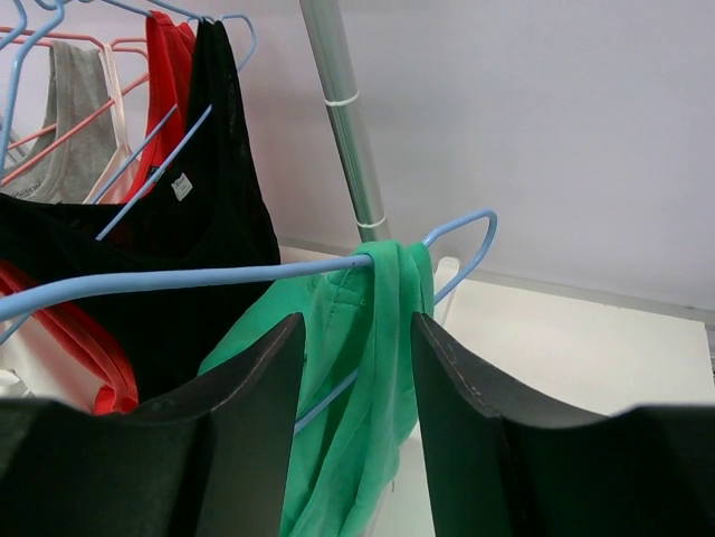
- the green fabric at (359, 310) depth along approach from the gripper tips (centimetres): 1.0
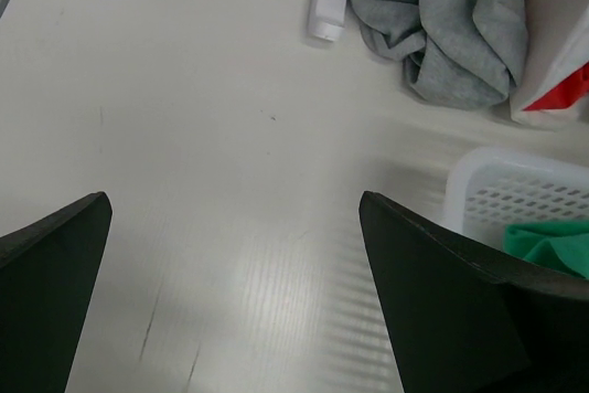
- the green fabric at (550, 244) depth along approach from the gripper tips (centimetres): 7.0
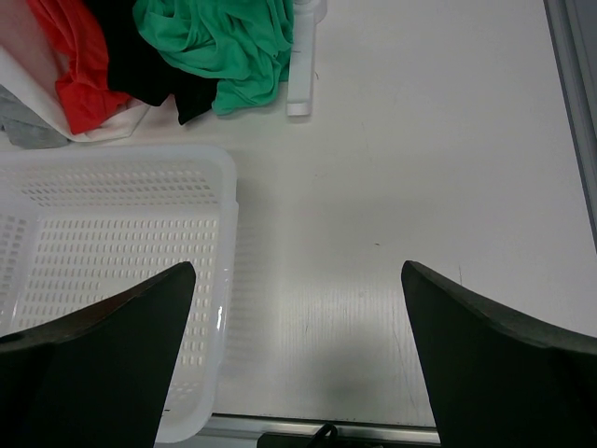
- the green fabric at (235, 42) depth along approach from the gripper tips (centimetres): 33.8
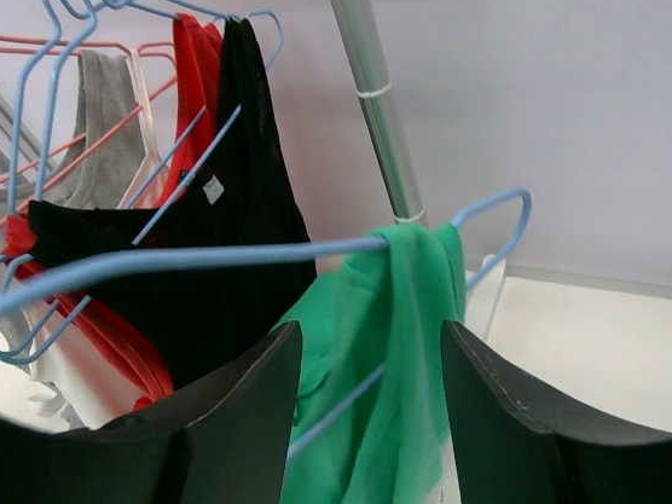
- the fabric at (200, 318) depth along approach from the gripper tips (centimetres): 14.2
